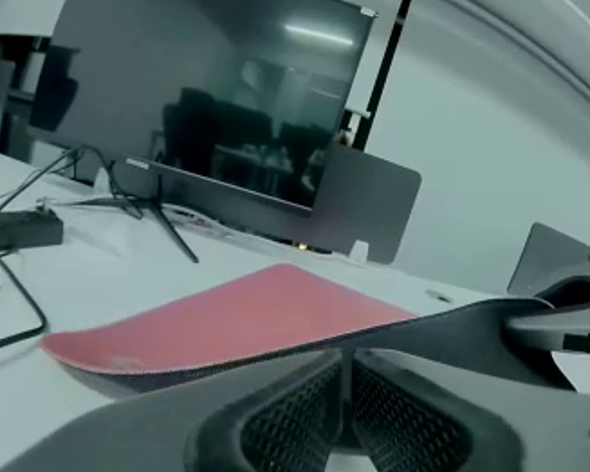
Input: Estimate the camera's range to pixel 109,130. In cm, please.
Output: 43.7cm
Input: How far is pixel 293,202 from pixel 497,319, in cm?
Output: 33.8cm
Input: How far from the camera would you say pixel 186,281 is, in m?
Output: 0.349m
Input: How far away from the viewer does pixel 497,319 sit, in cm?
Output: 19.1cm
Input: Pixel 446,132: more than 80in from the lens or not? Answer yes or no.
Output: no
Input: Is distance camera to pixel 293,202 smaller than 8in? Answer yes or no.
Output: no
